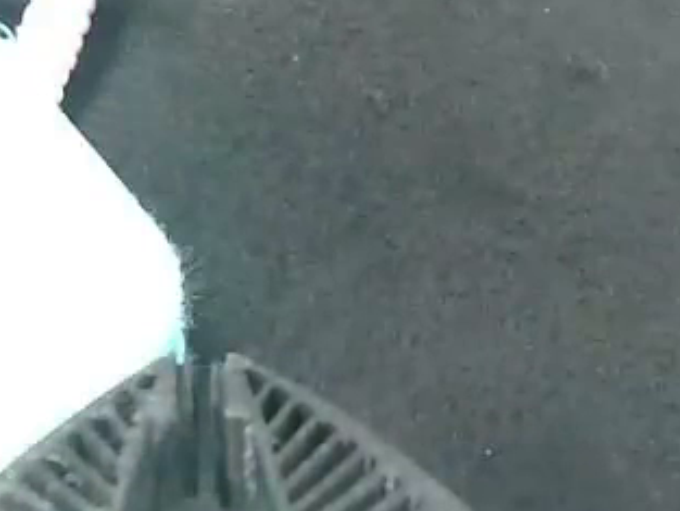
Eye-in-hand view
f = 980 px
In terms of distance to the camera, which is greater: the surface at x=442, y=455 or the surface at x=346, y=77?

the surface at x=346, y=77

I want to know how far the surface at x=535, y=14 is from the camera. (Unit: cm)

approximately 27.1 centimetres

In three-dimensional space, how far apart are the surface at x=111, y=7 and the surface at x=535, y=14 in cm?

approximately 11.5 centimetres

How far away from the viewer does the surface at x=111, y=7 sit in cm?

approximately 26.3 centimetres

